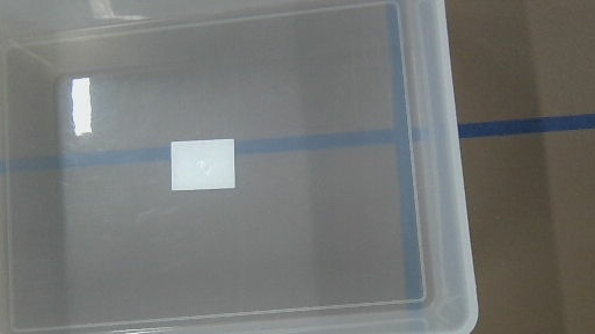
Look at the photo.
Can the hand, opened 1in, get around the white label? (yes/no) no
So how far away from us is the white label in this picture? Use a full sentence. The distance between the lens and the white label is 14.7in.
